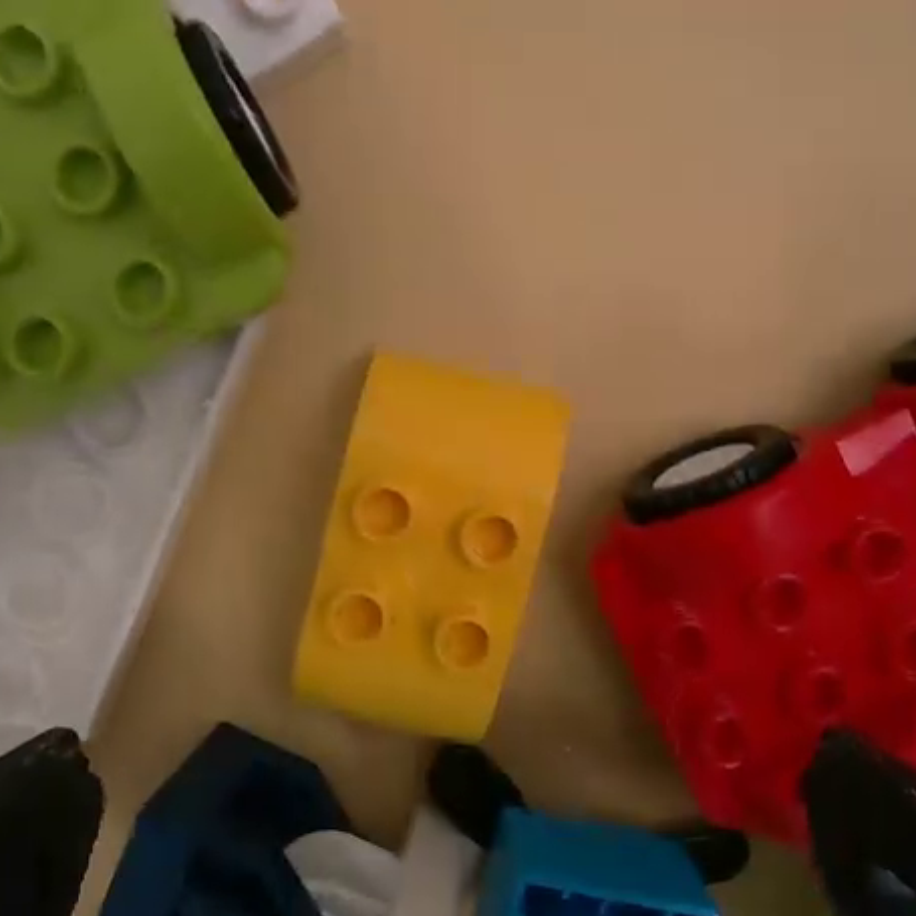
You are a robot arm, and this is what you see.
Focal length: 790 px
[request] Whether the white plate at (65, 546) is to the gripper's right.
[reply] No
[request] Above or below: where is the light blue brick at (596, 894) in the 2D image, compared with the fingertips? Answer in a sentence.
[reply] The light blue brick at (596, 894) appears below the fingertips in the 2D image.
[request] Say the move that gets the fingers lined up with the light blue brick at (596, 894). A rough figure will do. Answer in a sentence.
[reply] For a straight-on approach to the light blue brick at (596, 894), shift the end effector 1 inch right and 1 inch down.
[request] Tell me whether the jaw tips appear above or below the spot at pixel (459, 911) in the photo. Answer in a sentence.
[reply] In the photo, the jaw tips are above the spot at pixel (459, 911).
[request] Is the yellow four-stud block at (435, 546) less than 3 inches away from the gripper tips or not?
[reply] Yes
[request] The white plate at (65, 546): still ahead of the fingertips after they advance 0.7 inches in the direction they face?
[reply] Yes
